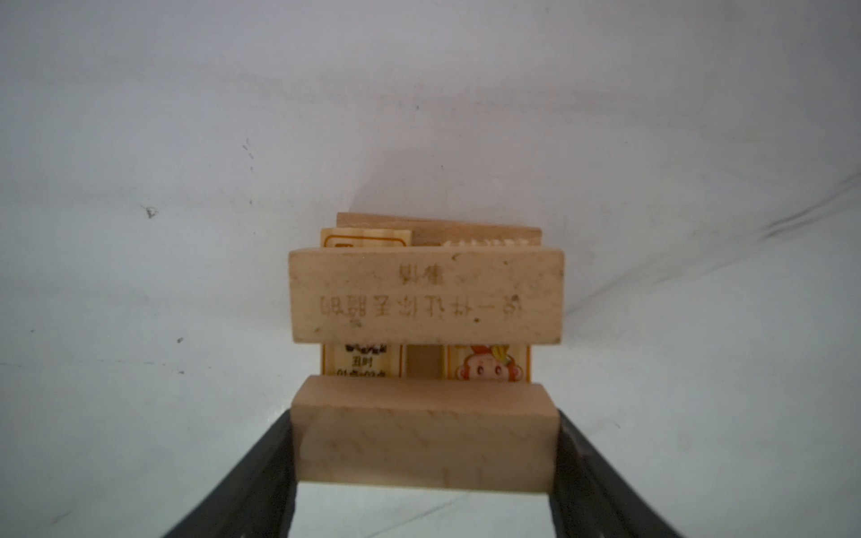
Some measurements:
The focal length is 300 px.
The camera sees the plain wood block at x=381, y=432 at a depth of 8.4 cm.
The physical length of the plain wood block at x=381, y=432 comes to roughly 7.3 cm.
